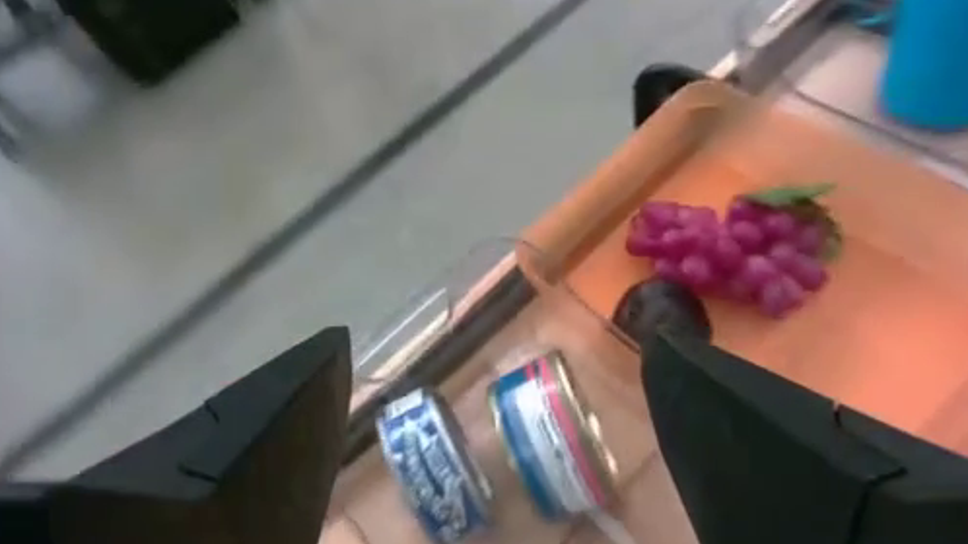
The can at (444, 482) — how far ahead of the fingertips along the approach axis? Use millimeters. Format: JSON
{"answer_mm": 152}

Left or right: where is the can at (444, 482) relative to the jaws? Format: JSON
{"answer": "left"}

